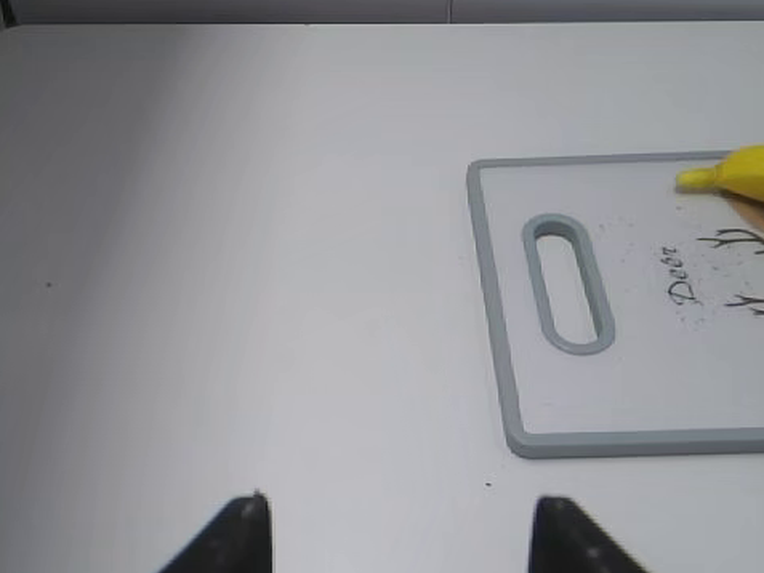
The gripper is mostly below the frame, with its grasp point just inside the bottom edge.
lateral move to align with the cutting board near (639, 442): 122 mm right
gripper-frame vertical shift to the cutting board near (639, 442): 108 mm down
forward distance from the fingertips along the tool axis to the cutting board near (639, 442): 247 mm
